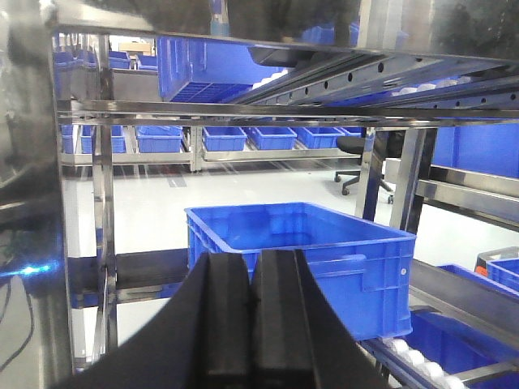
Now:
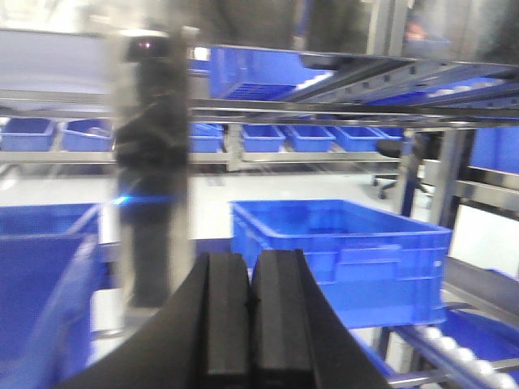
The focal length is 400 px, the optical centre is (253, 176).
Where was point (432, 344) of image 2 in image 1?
[400, 358]
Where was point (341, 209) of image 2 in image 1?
[304, 212]
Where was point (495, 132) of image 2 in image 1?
[455, 130]
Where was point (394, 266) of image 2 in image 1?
[359, 277]
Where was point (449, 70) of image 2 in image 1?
[422, 68]
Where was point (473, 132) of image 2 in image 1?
[434, 131]
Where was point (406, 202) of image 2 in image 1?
[369, 201]
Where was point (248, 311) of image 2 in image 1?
on the gripper
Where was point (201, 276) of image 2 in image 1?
on the gripper
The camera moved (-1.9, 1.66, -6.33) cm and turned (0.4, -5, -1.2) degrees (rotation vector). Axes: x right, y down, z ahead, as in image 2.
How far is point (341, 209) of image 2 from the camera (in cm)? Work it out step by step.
Same point in image 1: (304, 212)
Lens distortion: small
With the camera's turn undone = (304, 212) rotated by (-0.4, 5, 1.2) degrees = (339, 217)
Disparity in y = 217 - 209 = 8 px, too small to triangulate
Depth by eye ≈ 109.8 cm
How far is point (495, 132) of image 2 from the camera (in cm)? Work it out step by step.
Same point in image 1: (455, 130)
Lens distortion: small
With the camera's turn undone = (455, 130) rotated by (-0.4, 5, 1.2) degrees = (502, 135)
Disparity in x = 502 - 495 = 7 px, too small to triangulate
Depth by eye ≈ 116.1 cm
